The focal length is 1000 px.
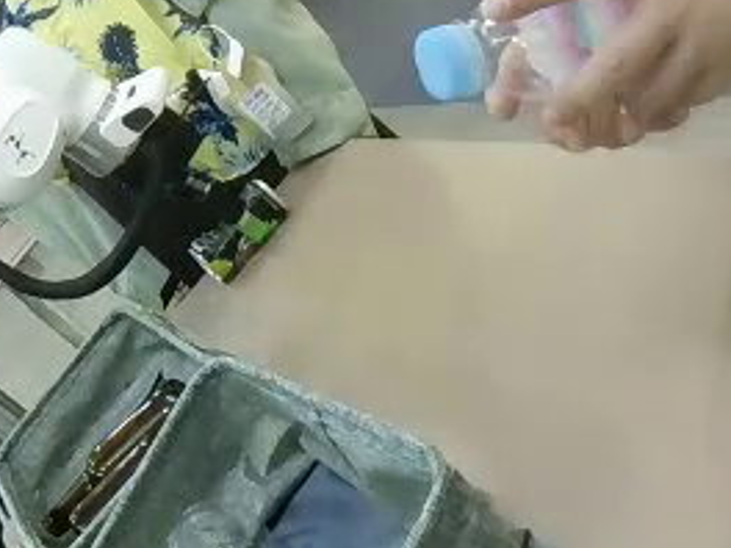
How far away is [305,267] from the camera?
985 mm

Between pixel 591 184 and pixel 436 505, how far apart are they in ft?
1.257

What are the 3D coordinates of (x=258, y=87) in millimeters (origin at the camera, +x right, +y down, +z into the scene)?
(-117, -215, 1124)

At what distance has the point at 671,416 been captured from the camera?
0.552 metres

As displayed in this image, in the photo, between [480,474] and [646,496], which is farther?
[480,474]

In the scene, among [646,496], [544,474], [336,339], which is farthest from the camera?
[336,339]

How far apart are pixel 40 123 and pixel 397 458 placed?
1.707 ft

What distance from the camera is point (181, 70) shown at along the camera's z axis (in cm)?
113.8

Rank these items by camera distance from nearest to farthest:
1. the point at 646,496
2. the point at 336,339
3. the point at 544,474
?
the point at 646,496 < the point at 544,474 < the point at 336,339

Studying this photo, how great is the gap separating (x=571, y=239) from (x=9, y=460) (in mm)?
607

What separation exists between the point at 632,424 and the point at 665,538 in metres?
0.088

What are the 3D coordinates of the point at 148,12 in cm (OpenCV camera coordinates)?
(-24.3, -31.0, 112.1)

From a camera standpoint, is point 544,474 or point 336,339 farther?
point 336,339

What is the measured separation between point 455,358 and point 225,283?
0.424 m

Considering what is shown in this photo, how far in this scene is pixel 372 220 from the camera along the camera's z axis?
37.95 inches

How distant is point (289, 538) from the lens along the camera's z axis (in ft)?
2.267

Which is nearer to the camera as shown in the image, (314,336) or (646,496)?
(646,496)

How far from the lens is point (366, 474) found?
56.9 cm

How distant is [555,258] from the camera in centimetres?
73.2

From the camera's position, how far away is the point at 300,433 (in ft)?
2.377

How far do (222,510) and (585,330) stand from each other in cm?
29.3

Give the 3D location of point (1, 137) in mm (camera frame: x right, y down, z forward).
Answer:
(-318, -129, 843)

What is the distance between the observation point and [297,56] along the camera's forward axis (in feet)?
3.718
